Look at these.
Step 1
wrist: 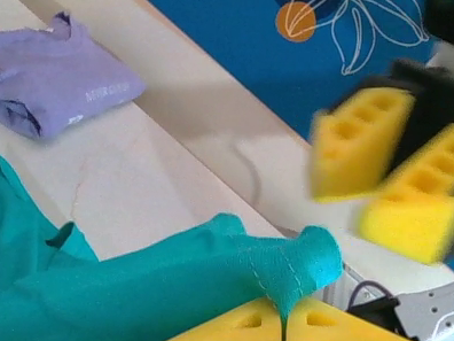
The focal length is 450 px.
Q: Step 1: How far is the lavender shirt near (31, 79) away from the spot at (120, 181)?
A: 15.6 cm
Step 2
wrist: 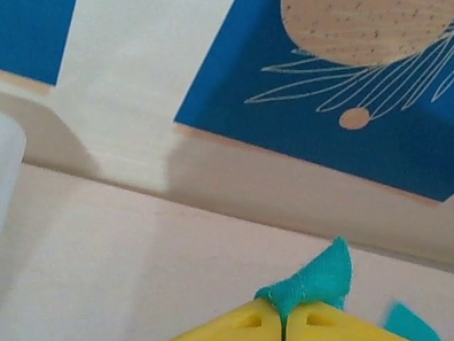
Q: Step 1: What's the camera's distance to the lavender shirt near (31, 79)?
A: 52.8 cm
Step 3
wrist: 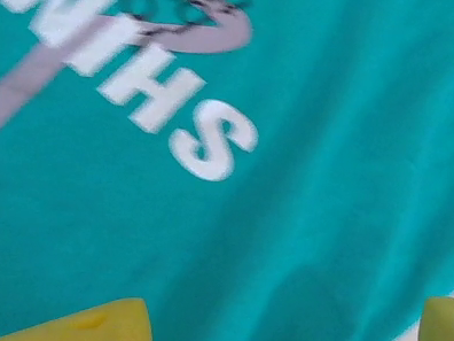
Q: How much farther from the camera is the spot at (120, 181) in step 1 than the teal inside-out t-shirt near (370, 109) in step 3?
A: 38.3 cm
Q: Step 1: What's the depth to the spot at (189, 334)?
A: 7.7 cm
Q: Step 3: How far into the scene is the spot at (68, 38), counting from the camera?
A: 18.6 cm
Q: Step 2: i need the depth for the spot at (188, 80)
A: 47.0 cm
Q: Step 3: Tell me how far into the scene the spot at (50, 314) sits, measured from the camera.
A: 16.3 cm
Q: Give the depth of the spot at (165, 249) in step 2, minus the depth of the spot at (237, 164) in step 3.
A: 37.4 cm
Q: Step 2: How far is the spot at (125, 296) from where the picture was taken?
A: 50.6 cm
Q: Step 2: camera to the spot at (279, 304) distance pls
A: 8.5 cm
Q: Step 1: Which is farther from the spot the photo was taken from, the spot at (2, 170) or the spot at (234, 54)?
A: the spot at (234, 54)
